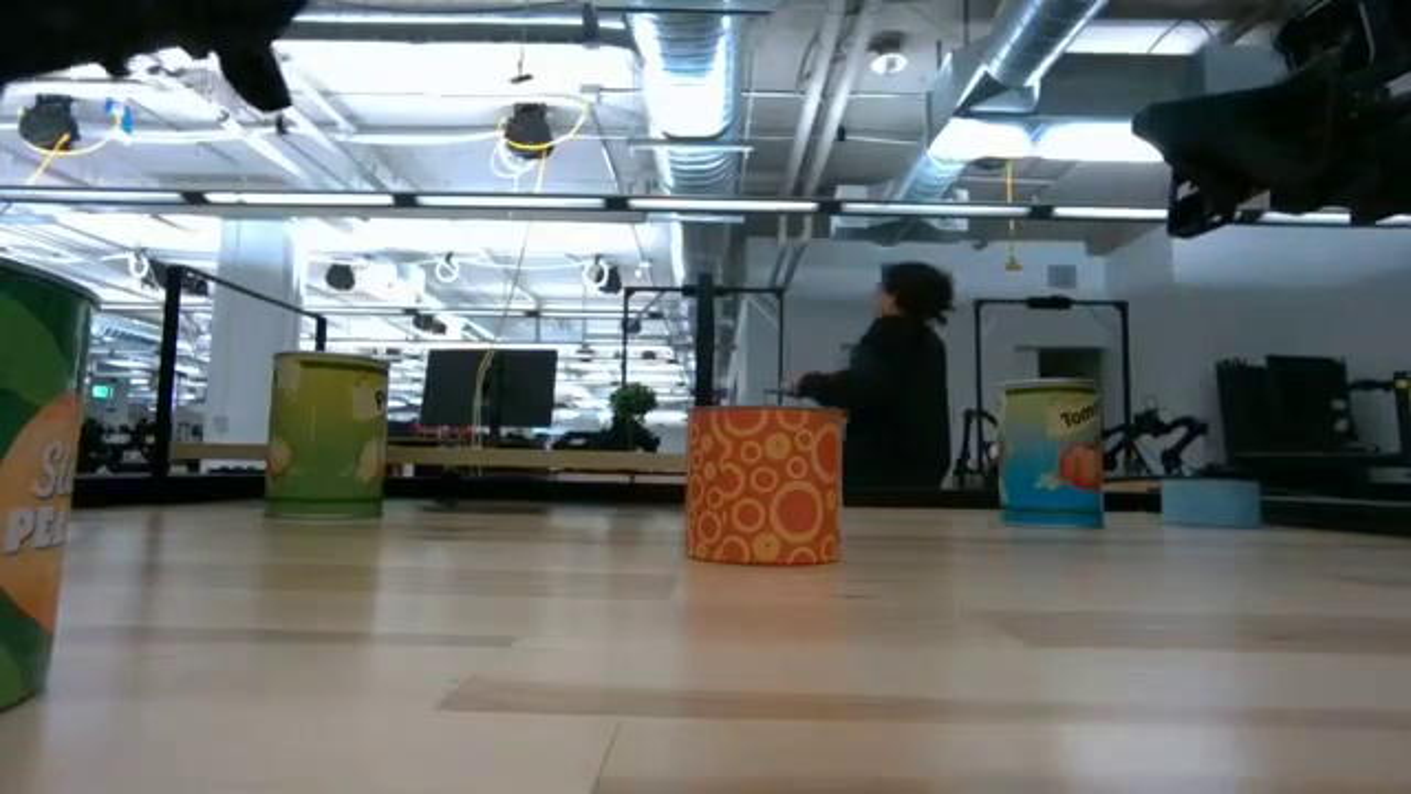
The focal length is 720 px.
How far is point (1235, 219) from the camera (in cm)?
42.3
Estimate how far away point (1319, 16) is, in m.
0.376
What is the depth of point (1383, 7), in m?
0.351
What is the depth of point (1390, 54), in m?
0.350
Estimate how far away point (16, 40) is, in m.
0.366
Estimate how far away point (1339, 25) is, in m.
0.367
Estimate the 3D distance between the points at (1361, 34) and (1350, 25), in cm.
0.8
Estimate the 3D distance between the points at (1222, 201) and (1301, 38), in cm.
9.6
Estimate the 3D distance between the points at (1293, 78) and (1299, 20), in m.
0.077
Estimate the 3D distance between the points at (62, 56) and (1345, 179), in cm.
66.3
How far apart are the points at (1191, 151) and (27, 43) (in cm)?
60.5
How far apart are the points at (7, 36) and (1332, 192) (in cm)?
67.3
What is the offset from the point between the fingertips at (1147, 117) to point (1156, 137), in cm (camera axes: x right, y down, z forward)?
0.8, 0.8, 0.5
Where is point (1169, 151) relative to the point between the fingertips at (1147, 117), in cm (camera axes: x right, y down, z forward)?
1.5, 1.5, 0.6
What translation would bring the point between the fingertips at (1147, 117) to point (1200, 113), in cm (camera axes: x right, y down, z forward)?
1.7, 0.3, -1.4
